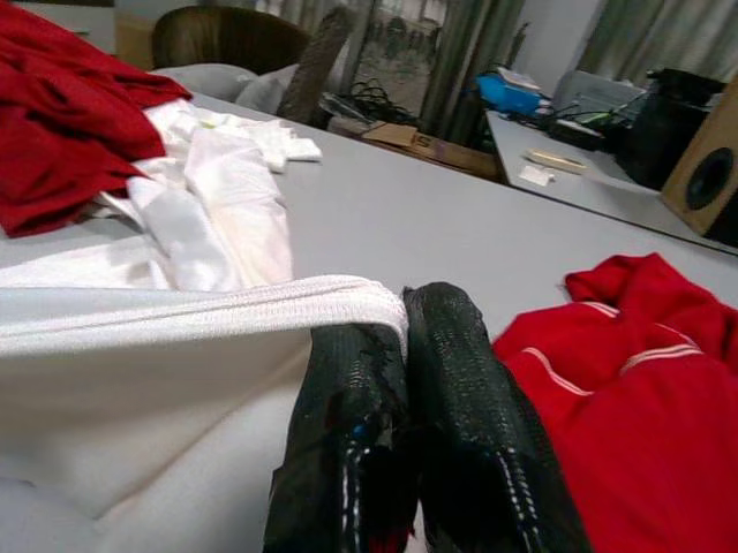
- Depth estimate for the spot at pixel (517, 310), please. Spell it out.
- forty-one centimetres
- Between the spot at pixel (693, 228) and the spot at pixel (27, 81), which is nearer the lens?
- the spot at pixel (27, 81)
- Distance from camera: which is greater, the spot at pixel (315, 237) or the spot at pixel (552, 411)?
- the spot at pixel (315, 237)
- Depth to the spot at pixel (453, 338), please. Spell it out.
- seven centimetres
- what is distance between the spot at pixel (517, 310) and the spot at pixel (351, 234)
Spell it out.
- seventeen centimetres
